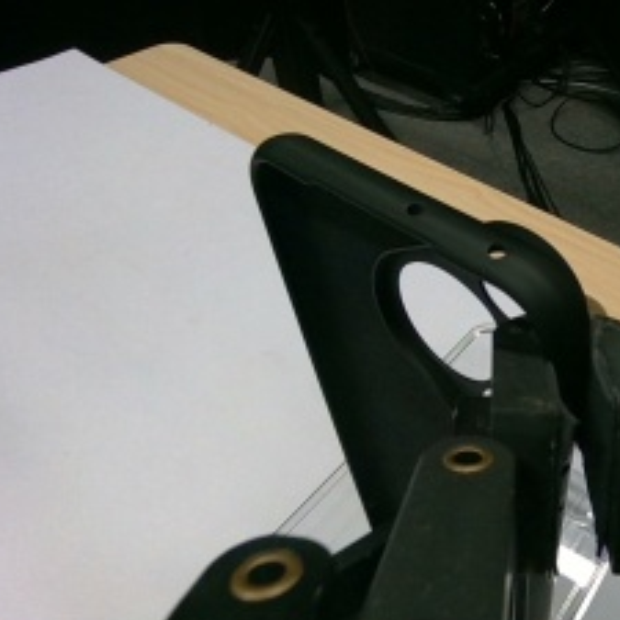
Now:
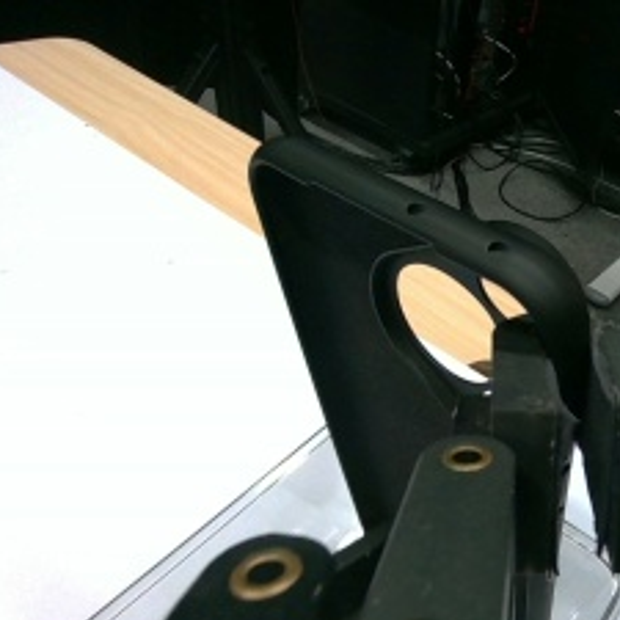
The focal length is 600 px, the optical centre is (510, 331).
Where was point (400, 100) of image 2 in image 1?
[447, 46]
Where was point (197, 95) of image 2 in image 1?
[258, 66]
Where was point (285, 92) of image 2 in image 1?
[337, 51]
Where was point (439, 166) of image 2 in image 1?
[490, 108]
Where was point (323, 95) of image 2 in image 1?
[372, 50]
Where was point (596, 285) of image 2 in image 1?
out of view
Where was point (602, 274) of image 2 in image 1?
out of view
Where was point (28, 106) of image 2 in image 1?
[163, 113]
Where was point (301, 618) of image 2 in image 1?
on the gripper
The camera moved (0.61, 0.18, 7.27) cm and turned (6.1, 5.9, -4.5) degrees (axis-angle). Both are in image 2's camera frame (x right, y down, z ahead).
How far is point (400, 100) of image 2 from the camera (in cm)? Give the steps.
Same point in image 1: (447, 46)
Lens distortion: small
Without the rotation = (447, 46) rotated by (-6.1, -5.9, 4.5) degrees = (407, 111)
Disparity in y = 111 - 100 = 11 px
Pixels from centre = 111 - 331 = -220 px
Depth = (focal length * move down - pixels from centre * move ahead) / disparity = (600 * 0.18 - (-220) * 7.27) / 11 = (108 - (-1599.4)) / 11 = 1707.4 / 11 = 155.2 cm
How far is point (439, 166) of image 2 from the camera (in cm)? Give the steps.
Same point in image 1: (490, 108)
Lens distortion: small
Without the rotation = (490, 108) rotated by (-6.1, -5.9, 4.5) degrees = (444, 174)
Disparity in y = 174 - 166 = 8 px, too small to triangulate
Depth: about 173.9 cm
